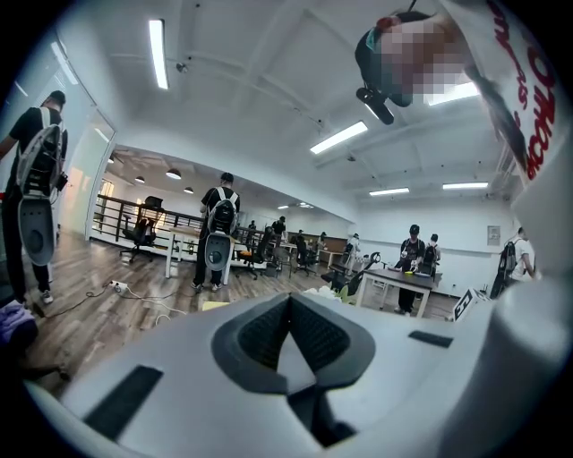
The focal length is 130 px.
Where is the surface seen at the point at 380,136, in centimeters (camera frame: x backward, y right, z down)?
(-222.2, 201.4, -198.9)

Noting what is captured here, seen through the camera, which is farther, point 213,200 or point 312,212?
point 312,212

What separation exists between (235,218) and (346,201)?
445.1cm

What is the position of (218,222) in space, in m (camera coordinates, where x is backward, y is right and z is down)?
(-1.552, -0.837, -0.078)

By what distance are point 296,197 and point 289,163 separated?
3.214 ft

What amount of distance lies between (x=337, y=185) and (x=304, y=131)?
2.326m

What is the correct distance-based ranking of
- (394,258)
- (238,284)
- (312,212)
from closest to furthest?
(238,284) → (394,258) → (312,212)

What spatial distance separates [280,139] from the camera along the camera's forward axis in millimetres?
3342

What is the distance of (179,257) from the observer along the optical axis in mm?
2226

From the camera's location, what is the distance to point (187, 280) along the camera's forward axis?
1682 millimetres

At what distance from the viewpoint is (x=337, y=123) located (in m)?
2.408

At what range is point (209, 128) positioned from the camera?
2.411 m

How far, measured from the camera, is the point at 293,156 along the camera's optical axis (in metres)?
3.575

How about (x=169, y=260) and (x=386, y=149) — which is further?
(x=386, y=149)

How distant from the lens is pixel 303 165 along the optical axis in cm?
378.2

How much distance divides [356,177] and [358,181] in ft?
0.743

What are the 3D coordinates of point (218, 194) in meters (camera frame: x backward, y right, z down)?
(-1.537, -0.842, -0.421)

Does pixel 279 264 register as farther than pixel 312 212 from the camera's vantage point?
No

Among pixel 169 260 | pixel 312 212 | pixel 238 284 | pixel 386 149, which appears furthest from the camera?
pixel 312 212

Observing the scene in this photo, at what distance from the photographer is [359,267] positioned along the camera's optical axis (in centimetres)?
447.8

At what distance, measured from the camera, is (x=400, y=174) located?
3.137m

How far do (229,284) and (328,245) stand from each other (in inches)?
169.00

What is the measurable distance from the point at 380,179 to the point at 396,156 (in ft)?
3.771
